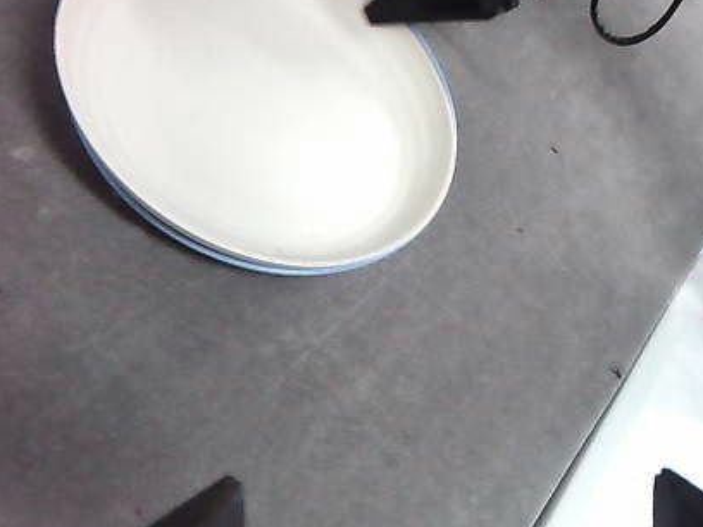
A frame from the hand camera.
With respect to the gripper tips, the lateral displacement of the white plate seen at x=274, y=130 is 9.7 centimeters to the left.
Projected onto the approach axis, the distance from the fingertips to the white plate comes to 32.9 centimeters.
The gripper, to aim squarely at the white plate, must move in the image up.
